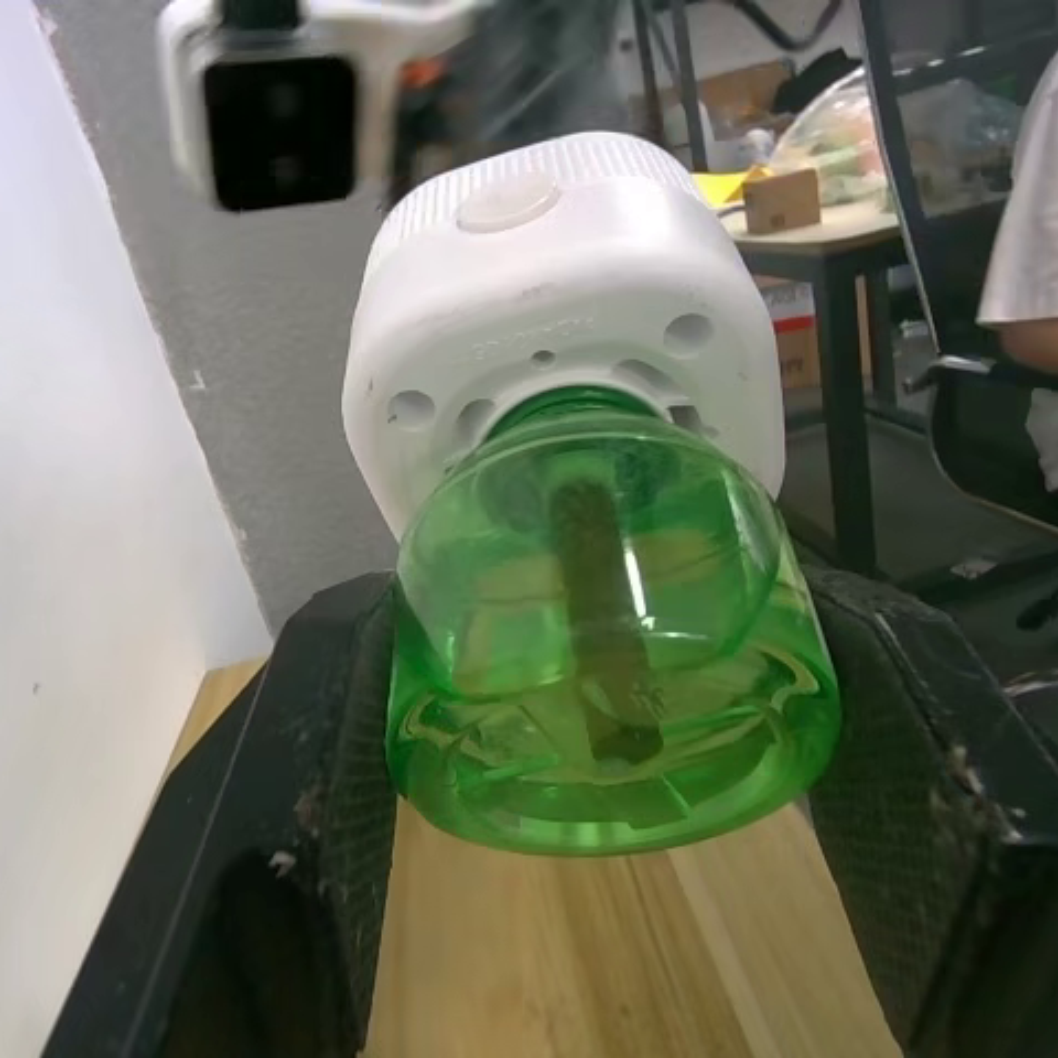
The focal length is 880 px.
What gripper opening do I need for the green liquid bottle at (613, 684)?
Approximately 4 centimeters.

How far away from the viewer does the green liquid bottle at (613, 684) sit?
Approximately 8 centimeters.

